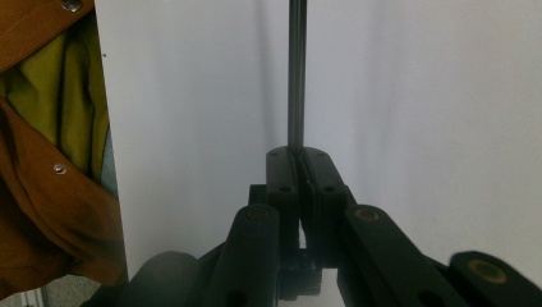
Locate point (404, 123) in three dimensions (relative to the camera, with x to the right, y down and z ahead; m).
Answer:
(0.081, -0.018, 0.167)

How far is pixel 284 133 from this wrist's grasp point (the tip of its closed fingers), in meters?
0.065

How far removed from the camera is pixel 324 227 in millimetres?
75

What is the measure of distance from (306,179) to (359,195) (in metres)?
0.101

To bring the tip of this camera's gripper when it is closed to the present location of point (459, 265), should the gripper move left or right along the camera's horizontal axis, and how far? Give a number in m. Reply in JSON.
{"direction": "right", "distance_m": 0.028}

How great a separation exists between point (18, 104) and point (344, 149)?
264mm

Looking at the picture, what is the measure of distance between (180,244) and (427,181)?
0.166 metres

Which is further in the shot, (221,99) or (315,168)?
(221,99)

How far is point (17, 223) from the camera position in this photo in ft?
0.837

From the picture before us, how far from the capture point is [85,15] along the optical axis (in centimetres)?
23.5

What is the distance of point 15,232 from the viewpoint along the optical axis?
25.6 cm

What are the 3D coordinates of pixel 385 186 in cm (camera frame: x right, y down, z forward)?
(7.1, 2.1, 17.2)

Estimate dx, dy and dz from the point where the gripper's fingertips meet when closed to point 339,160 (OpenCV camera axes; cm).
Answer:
(3.4, -0.2, 6.1)

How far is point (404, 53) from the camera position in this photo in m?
0.162

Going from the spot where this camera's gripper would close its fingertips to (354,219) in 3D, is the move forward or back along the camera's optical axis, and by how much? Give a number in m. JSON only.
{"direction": "back", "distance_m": 0.044}

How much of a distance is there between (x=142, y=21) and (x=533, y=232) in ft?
0.895

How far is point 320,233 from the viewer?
2.97 inches

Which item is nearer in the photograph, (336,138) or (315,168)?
(315,168)

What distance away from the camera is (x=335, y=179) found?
0.080m

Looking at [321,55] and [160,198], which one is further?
[160,198]

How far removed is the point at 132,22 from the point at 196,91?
60mm

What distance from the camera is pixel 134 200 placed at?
0.622 feet

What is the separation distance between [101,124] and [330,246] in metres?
0.254

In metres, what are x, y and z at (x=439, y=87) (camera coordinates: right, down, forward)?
(0.099, -0.038, 0.162)

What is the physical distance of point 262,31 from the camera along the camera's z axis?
0.552 feet
